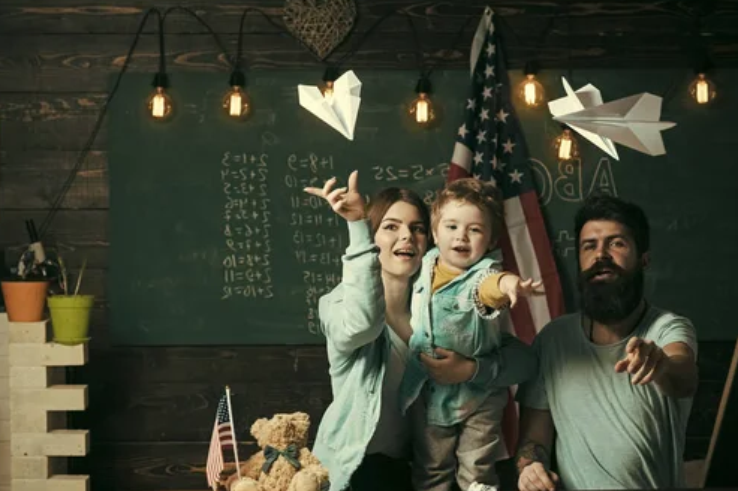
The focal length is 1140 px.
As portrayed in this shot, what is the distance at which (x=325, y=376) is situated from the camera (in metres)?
4.70

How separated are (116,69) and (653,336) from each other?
266 cm

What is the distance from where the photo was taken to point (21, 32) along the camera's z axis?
467cm

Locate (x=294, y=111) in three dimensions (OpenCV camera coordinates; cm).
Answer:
(-31, -55, 468)

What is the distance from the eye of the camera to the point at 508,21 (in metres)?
4.67

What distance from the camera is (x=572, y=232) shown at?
4641 mm

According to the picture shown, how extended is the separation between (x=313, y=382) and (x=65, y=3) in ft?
6.13

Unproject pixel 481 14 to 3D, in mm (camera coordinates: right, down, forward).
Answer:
(461, -950, 4667)

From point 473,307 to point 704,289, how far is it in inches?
84.5

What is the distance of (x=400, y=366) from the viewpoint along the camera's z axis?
3061 millimetres

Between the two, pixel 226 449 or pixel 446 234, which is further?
pixel 226 449

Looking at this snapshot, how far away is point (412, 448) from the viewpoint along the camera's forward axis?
10.1 feet

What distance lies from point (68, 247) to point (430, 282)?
7.31 feet

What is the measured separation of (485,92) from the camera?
4.61 metres

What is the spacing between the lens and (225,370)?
4709 millimetres

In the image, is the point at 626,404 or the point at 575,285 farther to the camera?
the point at 575,285

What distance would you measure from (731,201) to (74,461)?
2912 millimetres

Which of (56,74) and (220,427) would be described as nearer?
(220,427)

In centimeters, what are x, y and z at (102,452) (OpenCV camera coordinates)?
(-110, 86, 472)

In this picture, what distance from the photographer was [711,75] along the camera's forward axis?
15.4ft

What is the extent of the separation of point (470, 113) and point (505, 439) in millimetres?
1308
